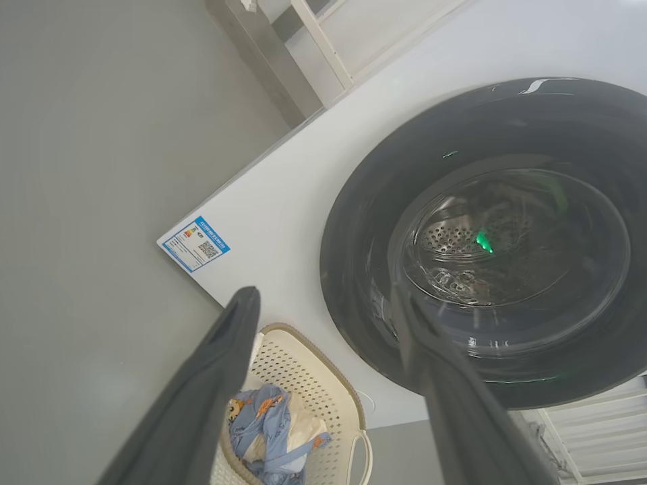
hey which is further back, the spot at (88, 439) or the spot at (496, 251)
the spot at (496, 251)
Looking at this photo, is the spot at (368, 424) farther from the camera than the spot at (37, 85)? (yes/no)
yes
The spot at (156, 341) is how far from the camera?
roughly 19.1 inches
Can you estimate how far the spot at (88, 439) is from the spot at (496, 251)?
roughly 22.2 inches
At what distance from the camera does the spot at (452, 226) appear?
roughly 18.2 inches
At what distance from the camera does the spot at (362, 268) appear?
roughly 17.4 inches
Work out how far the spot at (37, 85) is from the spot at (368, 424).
roughly 32.7 inches
